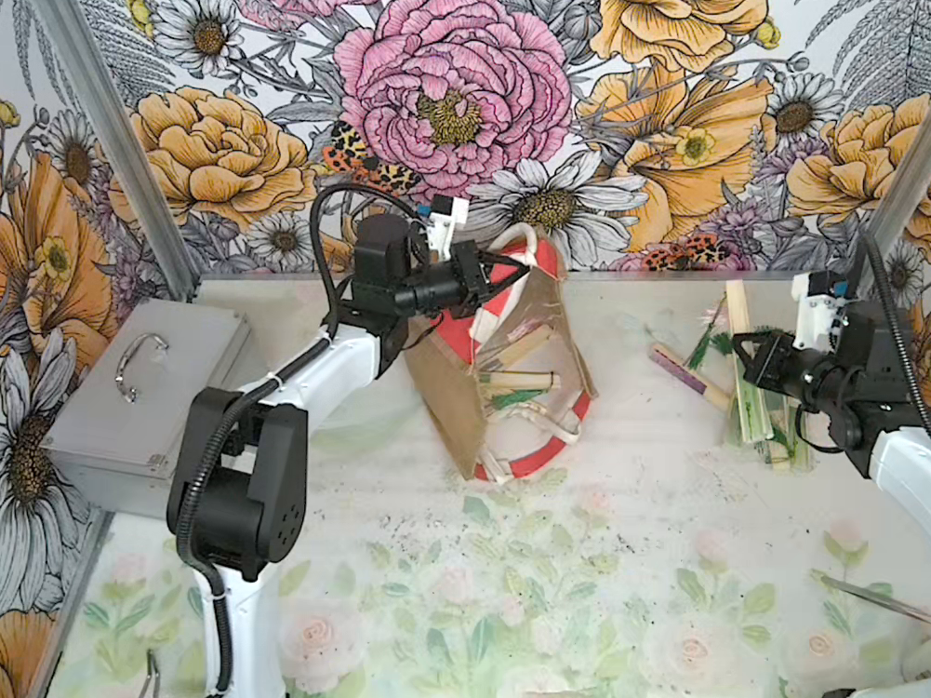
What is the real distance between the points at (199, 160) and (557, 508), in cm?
74.9
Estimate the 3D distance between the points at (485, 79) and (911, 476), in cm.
72.7
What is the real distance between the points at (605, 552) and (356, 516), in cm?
33.5
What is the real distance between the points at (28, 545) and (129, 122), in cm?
59.3
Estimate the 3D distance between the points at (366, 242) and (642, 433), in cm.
52.1
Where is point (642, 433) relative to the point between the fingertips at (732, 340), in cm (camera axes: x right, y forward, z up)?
-8.0, 16.0, -13.7
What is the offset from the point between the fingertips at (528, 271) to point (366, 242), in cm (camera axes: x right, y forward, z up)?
-17.7, -13.8, 1.6
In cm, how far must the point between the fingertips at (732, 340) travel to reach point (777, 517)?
26.2
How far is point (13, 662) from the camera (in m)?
0.823
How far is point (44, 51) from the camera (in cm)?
89.3
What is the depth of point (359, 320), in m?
0.752
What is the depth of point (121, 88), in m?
0.995
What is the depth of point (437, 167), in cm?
110.5
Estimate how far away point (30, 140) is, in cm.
86.3
